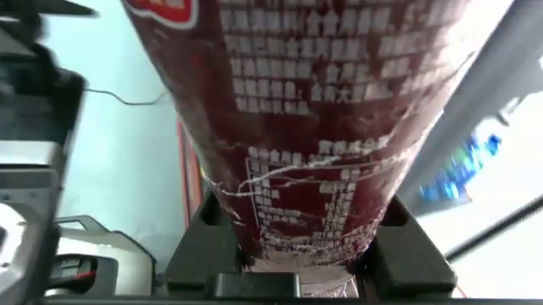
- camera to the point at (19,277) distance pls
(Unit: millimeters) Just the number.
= 352
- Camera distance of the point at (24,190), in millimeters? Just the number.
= 418
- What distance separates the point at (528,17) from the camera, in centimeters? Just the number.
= 27.6
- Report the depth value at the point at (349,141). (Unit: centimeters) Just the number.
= 4.5
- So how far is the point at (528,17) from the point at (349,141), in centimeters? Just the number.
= 36.0
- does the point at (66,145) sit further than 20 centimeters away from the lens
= Yes
